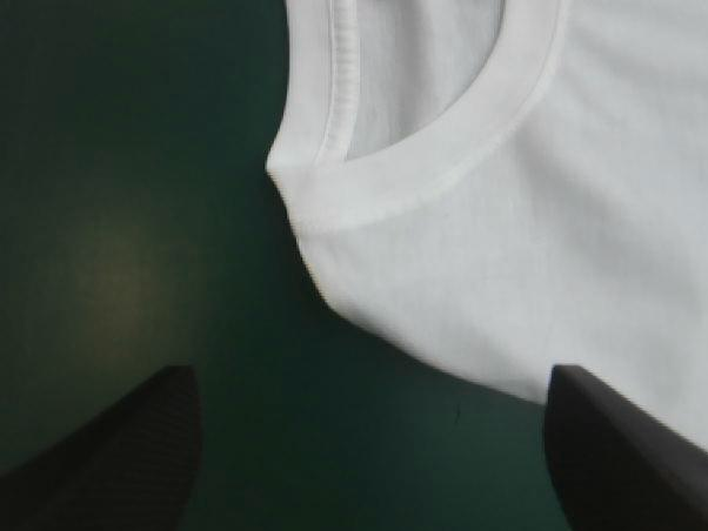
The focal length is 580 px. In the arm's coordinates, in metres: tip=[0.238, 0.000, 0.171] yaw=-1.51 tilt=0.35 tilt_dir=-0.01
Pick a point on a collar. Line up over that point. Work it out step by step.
Collar: at (447, 154)
Where the gripper would land: (369, 334)
Gap right in the picture ≈ 0.031 m
Gap up in the picture ≈ 0.066 m
Picture right, in the arm's axes = (cos(yaw), sin(yaw)) = (cos(-1.51), sin(-1.51)) = (0.061, -0.998)
Picture up, in the arm's axes = (-sin(yaw), cos(yaw)) = (0.998, 0.061)
Move = gap right × picture right + gap up × picture up = 0.031 × (0.061, -0.998) + 0.066 × (0.998, 0.061) = (0.068, -0.027) m
Goal = tip + move = (0.238, 0.000) + (0.068, -0.027) = (0.306, -0.027) m
Distance to move = √(0.068² + (-0.027)²) = 0.073 m
Already lined up (within 0.02 m)? 0.073 ≥ 0.02, so no
